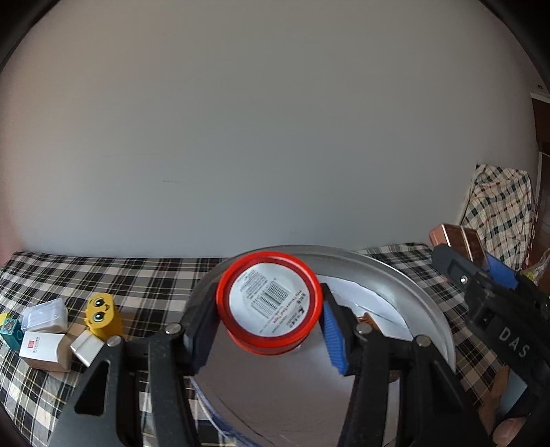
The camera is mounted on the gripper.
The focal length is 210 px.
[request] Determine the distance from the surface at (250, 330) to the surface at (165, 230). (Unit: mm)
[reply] I get 299 mm.
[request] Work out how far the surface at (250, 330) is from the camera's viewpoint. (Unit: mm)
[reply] Roughly 90 mm.
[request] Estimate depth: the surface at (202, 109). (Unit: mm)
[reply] Looks like 266 mm.
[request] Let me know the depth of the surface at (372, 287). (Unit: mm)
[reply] Its depth is about 274 mm.
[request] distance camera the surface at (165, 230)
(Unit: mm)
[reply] Roughly 331 mm.
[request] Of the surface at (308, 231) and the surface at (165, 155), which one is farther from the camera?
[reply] My answer is the surface at (308, 231).
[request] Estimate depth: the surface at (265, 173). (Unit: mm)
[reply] Close to 328 mm.
